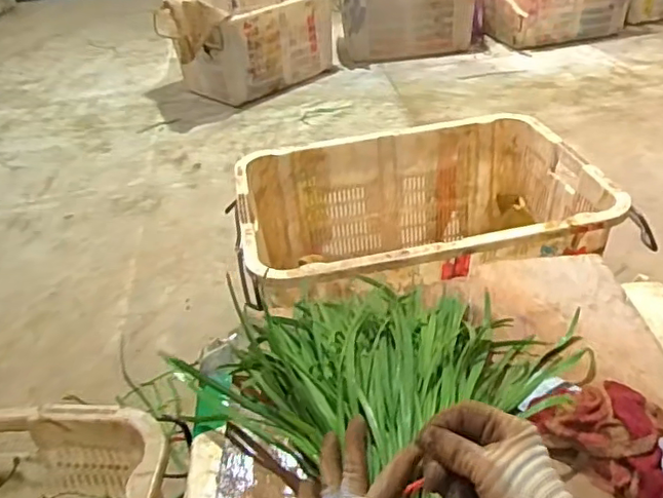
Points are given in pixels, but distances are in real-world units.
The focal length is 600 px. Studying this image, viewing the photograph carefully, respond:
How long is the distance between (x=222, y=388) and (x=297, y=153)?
0.73 metres

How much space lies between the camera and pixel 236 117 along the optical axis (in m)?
2.55

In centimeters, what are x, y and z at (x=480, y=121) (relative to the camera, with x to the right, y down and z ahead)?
(36.1, -30.7, 142.7)

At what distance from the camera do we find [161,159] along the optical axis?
230.2 cm

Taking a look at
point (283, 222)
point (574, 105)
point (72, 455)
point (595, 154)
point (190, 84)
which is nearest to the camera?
point (72, 455)

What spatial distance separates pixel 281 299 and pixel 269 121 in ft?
5.25

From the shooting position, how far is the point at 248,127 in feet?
7.92

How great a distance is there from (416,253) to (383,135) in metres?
0.53

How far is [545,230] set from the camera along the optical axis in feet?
3.27

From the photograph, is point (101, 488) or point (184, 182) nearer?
point (101, 488)

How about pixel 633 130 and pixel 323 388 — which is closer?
pixel 323 388

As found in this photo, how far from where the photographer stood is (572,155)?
4.043 ft

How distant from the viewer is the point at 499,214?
150.8 centimetres

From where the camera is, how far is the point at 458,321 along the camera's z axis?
779mm

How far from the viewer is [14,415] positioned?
0.77m

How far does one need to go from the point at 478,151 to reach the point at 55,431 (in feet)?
3.52

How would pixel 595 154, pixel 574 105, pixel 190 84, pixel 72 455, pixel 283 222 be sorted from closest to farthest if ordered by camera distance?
pixel 72 455
pixel 283 222
pixel 595 154
pixel 574 105
pixel 190 84

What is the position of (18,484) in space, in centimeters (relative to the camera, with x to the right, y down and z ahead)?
(-42.9, 32.3, 83.8)

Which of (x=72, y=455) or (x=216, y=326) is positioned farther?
(x=216, y=326)

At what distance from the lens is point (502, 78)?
2724 mm

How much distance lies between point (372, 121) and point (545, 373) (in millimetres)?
1819

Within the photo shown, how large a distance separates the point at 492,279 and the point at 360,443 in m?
0.41

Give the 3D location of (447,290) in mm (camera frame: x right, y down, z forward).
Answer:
(166, 58, 843)
